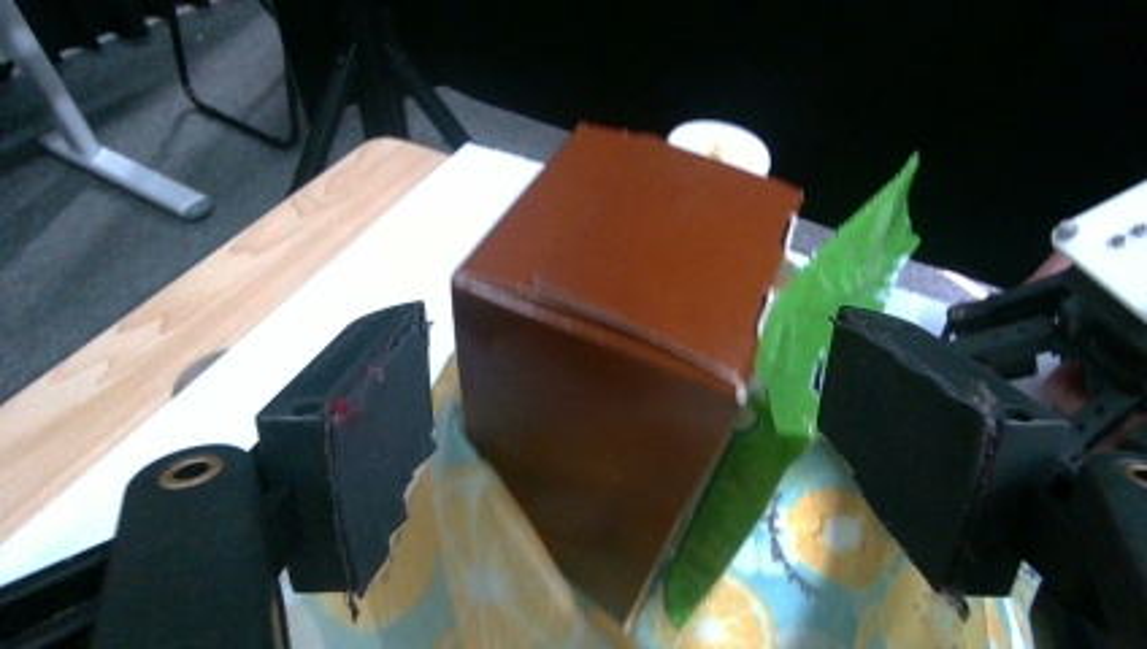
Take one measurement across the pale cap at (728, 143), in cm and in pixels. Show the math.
True size ~ 2.7 cm
Endpoints: (677, 125), (769, 158)
Size in the image = sqrt((769 - 677)**2 + (158 - 125)**2) = 98 px
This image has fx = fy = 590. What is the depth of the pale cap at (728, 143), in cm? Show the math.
Depth = focal length * true size / size in the image = 590 * 2.7 / 98 = 16.3 cm
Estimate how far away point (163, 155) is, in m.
1.427
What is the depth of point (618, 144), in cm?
11.7
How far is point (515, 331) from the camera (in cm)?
9.2
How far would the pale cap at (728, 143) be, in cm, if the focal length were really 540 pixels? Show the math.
Depth = focal length * true size / size in the image = 540 * 2.7 / 98 = 14.9 cm
